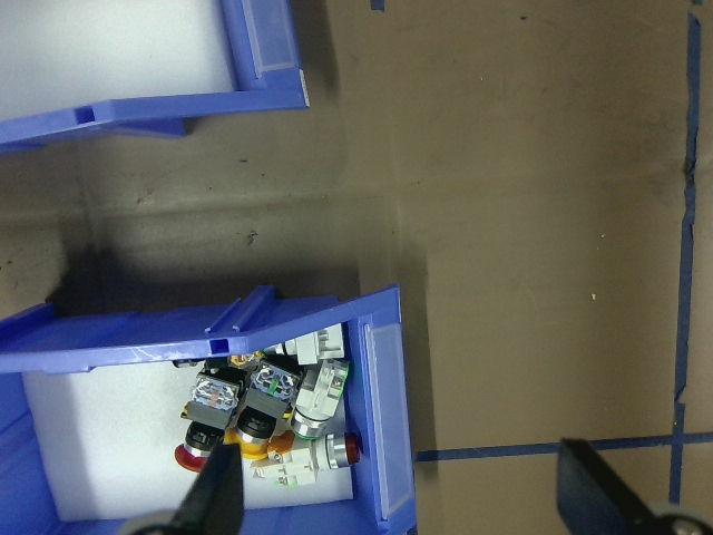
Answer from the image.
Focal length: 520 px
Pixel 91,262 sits 0.43 metres from the camera.
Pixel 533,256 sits 0.42 metres from the camera.
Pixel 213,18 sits 0.38 metres from the camera.
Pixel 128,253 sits 0.43 metres from the camera.
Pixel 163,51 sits 0.38 metres from the camera.
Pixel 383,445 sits 0.37 metres from the camera.
